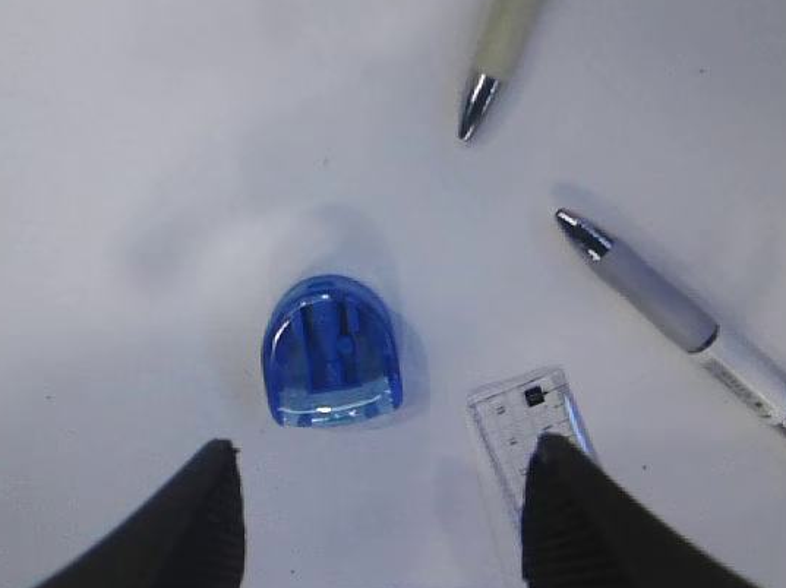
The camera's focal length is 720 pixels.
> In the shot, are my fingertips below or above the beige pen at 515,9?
The fingertips appear below the beige pen at 515,9 in the shot.
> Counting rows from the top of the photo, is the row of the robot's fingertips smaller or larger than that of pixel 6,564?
The row number is smaller for the robot's fingertips.
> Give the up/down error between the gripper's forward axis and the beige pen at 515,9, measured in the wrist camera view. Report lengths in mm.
Just 67 mm up.
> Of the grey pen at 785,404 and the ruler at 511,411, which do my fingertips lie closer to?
The ruler is the nearer one.
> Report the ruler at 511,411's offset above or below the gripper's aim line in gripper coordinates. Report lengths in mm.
The TCP, moving up or down in gripper coordinates to center on the ruler at 511,411, needs to go 42 mm down.
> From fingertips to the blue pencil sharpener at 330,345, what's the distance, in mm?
Around 67 mm, I'd say.
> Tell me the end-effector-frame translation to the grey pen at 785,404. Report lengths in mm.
You'd move 116 mm right, 36 mm down and 72 mm forward.
